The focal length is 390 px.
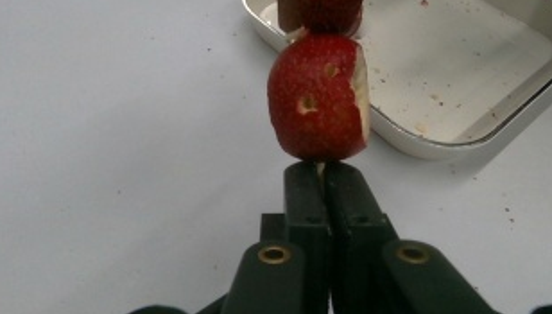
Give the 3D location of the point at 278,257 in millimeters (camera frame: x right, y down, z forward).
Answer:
(0, 18, 71)

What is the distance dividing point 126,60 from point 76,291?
0.12 m

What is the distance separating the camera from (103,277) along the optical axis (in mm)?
136

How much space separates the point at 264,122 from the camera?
0.18 m

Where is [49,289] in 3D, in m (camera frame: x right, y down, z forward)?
(-0.079, 0.046, 0.133)

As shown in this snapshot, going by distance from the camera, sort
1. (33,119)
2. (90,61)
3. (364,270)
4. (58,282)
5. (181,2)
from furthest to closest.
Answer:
(181,2)
(90,61)
(33,119)
(58,282)
(364,270)

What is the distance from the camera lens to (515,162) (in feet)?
0.57

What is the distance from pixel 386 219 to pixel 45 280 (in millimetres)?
121

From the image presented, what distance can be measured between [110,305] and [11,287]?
1.40 inches

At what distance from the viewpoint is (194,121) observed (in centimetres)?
18.0

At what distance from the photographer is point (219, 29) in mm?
220

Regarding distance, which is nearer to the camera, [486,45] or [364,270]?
[364,270]

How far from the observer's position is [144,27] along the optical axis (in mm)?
218

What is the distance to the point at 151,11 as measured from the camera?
227 millimetres

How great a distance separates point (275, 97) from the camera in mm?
92

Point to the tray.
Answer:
(479, 139)

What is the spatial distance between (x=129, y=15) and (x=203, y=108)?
8.5cm

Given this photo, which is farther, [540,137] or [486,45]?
[486,45]
